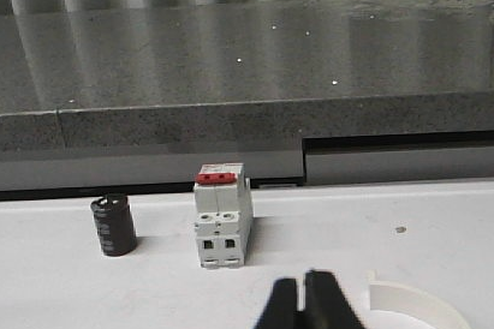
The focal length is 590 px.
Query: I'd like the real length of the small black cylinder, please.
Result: It's 5.2 cm long.
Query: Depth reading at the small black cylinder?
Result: The depth is 48.7 cm.
